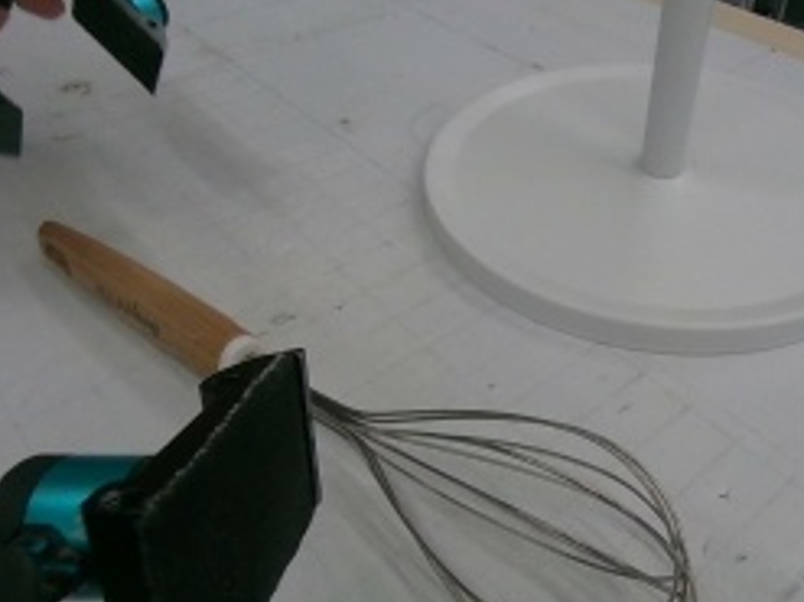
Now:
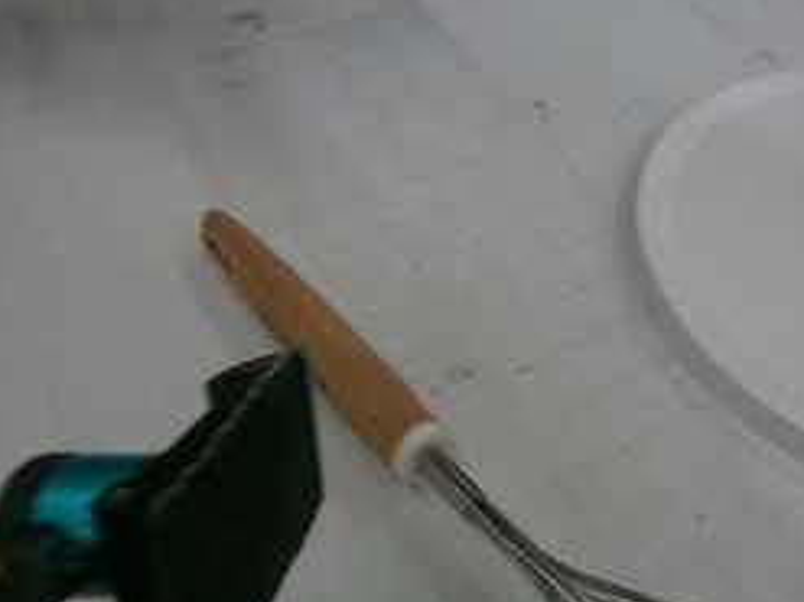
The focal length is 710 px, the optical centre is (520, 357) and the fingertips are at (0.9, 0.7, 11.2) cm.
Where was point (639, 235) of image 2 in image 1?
[428, 199]
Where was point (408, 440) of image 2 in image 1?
[228, 350]
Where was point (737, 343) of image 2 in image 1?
[513, 258]
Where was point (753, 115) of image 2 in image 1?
[519, 104]
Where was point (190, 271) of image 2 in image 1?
[31, 277]
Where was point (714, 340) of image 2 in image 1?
[494, 258]
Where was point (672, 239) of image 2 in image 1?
[455, 195]
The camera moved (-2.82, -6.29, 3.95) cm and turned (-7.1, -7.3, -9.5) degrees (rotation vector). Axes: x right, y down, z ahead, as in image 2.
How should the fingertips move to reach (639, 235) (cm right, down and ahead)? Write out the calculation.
Same point in image 1: (428, 199)
Lens distortion: small
Corrected for the turn = (428, 199) rotated by (7.1, 7.3, 9.5) degrees = (553, 99)
Disparity in y = 99 - 235 = -136 px
Pixels from centre = 99 - 357 = -258 px
Depth = (focal length * move down - pixels from centre * move ahead) / disparity = (710 * (-6.29) - (-258) * 3.95) / (-136) = (-4465.9 - (-1019.1)) / (-136) = -3446.8 / (-136) = 25.3 cm
Right of the camera = (x - centre x) * depth / focal length = (639 - 520) * 25.3 / 710 = 4.2 cm
Down from the camera = (y - centre y) * depth / focal length = (235 - 357) * 25.3 / 710 = -4.3 cm
Offset = (right, down, depth) - fingertips = (4.2, -4.3, 25.3) - (0.9, 0.7, 11.2) = (3.3, -5.0, 14.1) cm
Would closing now pinch that exact spot? no
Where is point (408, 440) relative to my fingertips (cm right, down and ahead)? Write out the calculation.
Same point in image 1: (228, 350)
Lens distortion: small
Corrected for the turn = (228, 350) rotated by (7.1, 7.3, 9.5) degrees = (338, 224)
Disparity in y = 224 - 440 = -216 px
Pixels from centre = 224 - 357 = -133 px
Depth = (focal length * move down - pixels from centre * move ahead) / disparity = (710 * (-6.29) - (-133) * 3.95) / (-216) = (-4465.9 - (-525.35)) / (-216) = -3940.55 / (-216) = 18.2 cm
Right of the camera = (x - centre x) * depth / focal length = (408 - 520) * 18.2 / 710 = -2.9 cm
Down from the camera = (y - centre y) * depth / focal length = (440 - 357) * 18.2 / 710 = 2.1 cm
Offset = (right, down, depth) - fingertips = (-2.9, 2.1, 18.2) - (0.9, 0.7, 11.2) = (-3.8, 1.4, 7.0) cm
Would closing now pinch that exact spot? no
